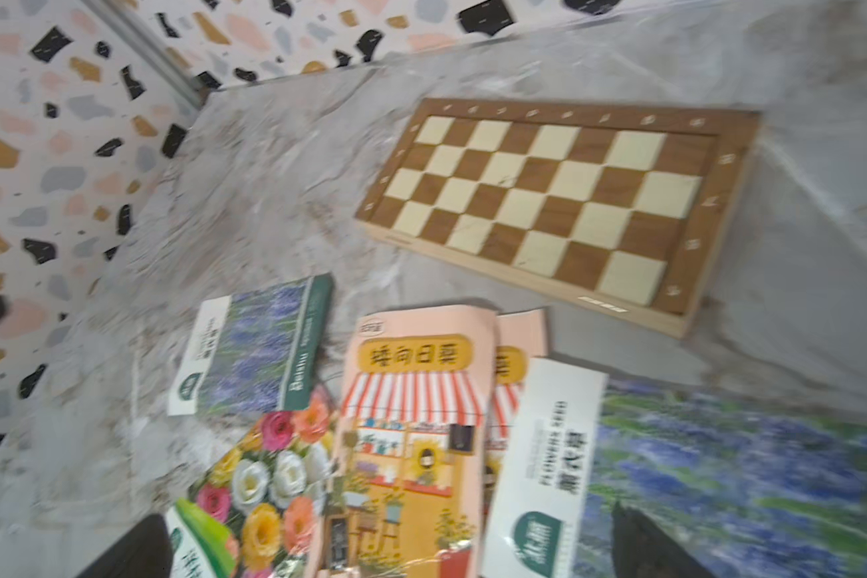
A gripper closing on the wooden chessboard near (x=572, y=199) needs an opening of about 12 cm.
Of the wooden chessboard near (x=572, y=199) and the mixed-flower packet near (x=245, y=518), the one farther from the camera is the mixed-flower packet.
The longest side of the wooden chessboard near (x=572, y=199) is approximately 24 cm.
